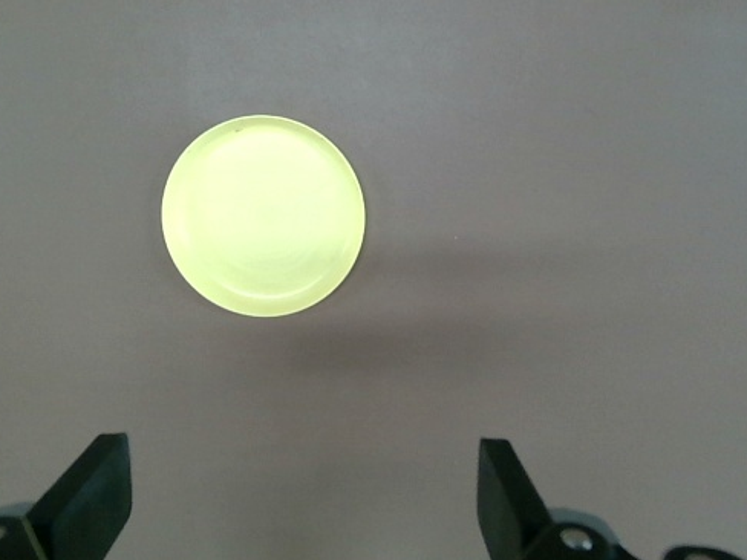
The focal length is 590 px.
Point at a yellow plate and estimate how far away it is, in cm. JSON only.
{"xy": [264, 205], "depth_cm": 55.3}
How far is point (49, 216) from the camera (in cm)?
56.0
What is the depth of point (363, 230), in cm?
55.0
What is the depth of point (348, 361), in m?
0.577
